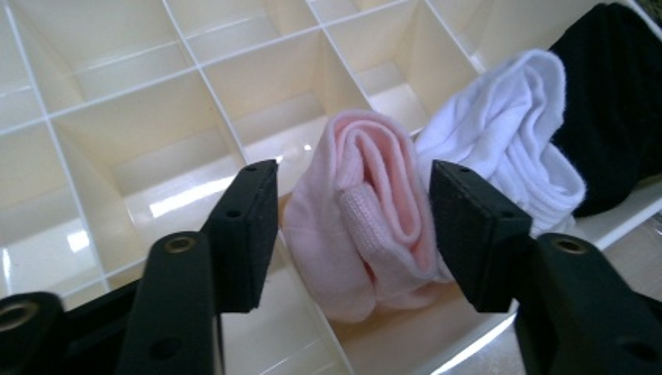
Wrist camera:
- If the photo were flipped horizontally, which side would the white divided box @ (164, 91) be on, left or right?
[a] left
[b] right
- [b]
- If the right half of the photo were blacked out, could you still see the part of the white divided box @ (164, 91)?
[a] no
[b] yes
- [b]
